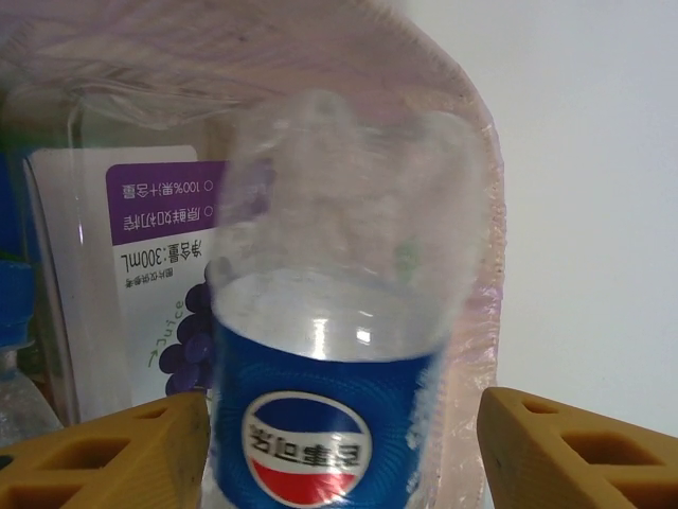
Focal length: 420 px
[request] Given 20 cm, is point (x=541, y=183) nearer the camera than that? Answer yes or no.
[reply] No.
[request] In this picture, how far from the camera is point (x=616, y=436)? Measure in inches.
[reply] Approximately 2.7 in.
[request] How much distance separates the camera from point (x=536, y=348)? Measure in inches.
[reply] It's about 15.9 in away.
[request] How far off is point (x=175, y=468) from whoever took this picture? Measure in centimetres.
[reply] That's 7.7 cm.
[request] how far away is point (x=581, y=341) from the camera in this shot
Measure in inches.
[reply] Depth: 15.3 in.
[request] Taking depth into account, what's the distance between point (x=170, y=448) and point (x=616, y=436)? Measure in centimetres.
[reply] Around 7.7 cm, point to point.
